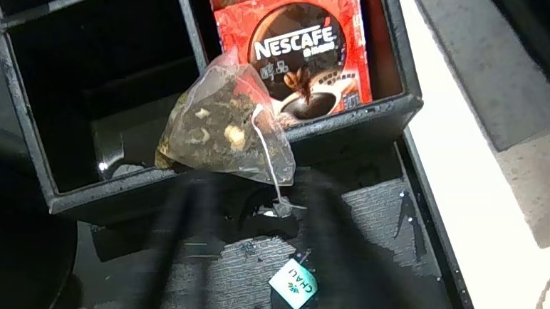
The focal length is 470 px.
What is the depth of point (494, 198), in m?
0.231
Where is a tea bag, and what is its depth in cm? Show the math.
Pixel: (221, 137)
Edge pixels: (223, 172), (248, 65)
Span in pixels = √((248 − 223)² + (172 − 65)²) = 110 px
Actual span ≈ 4.1 cm
Depth = focal length × actual span ÷ span in pixels = 470 × 4.1 ÷ 110 = 17.5 cm
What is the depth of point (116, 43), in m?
0.224
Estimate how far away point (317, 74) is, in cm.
21.3
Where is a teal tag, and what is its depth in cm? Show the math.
Pixel: (294, 285)
Edge pixels: (280, 269), (309, 298)
Span in pixels = √((309 − 280)² + (298 − 269)²) = 41 px
Actual span ≈ 2.0 cm
Depth = focal length × actual span ÷ span in pixels = 470 × 2.0 ÷ 41 = 22.9 cm
